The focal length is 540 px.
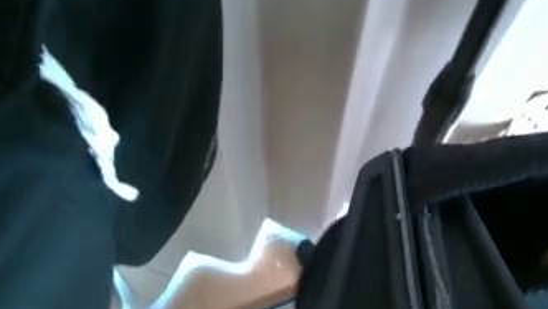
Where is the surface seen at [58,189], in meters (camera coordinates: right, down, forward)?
(-0.117, 0.020, 0.321)

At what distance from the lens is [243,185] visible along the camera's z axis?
1033 mm

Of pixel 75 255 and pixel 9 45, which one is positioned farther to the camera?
pixel 75 255

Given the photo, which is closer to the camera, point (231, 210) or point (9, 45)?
point (9, 45)

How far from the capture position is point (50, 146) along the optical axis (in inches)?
11.95

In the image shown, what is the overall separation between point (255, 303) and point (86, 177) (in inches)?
35.30

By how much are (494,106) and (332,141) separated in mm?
283

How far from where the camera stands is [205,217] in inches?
42.18

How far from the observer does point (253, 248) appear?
4.123 ft

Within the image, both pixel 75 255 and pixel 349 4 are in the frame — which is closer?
pixel 75 255

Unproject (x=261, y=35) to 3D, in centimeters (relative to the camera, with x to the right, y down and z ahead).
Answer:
(-1.2, -15.0, 70.4)

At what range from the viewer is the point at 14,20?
22.5 centimetres

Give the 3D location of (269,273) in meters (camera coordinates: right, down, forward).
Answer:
(-0.006, 0.271, 1.225)

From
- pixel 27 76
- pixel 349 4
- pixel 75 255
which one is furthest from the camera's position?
pixel 349 4

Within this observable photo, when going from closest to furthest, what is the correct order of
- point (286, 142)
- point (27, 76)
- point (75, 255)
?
point (27, 76), point (75, 255), point (286, 142)

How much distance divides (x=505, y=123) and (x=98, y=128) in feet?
2.604

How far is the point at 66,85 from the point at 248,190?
78.2 cm

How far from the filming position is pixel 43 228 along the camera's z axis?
1.051ft

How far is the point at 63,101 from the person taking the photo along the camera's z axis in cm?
29.0

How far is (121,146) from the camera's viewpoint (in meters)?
0.377

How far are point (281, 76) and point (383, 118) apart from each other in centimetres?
19.2

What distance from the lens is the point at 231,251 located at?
121.5 centimetres

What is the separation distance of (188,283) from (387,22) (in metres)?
0.784
